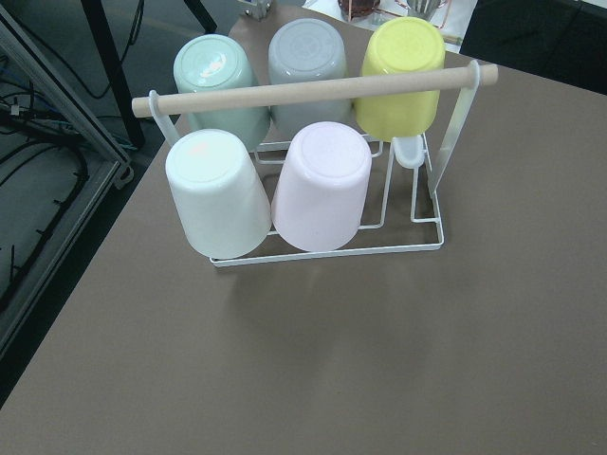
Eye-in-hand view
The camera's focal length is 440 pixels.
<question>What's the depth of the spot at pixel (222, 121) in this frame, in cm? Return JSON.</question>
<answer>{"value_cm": 35.3}</answer>
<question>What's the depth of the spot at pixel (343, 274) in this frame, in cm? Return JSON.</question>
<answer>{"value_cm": 43.0}</answer>
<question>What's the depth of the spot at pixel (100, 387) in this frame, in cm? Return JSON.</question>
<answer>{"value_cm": 40.7}</answer>
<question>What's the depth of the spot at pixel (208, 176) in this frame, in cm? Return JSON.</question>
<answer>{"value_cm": 29.2}</answer>
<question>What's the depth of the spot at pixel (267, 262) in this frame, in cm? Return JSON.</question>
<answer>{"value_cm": 43.9}</answer>
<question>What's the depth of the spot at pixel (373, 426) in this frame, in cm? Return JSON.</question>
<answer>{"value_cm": 37.8}</answer>
